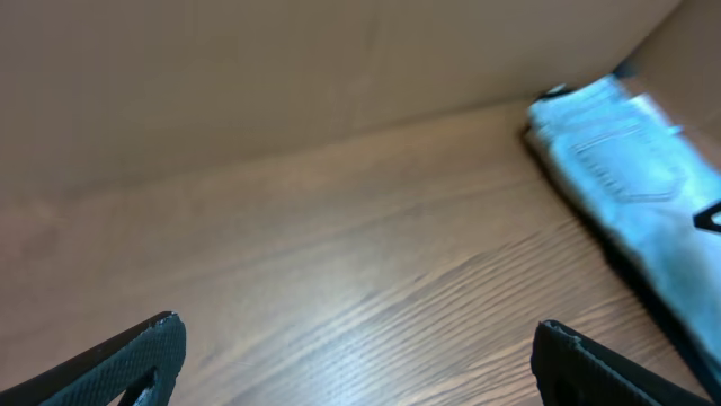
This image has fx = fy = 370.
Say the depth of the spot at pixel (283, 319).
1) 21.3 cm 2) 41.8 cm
2
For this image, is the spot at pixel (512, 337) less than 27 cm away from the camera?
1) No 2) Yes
1
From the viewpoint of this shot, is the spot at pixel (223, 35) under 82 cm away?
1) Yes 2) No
1
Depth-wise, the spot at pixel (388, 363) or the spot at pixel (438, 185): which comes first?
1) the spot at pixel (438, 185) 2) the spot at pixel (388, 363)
2
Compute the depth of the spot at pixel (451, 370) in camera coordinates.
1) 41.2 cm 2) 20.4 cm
1
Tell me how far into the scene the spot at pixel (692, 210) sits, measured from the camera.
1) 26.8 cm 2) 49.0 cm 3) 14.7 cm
2
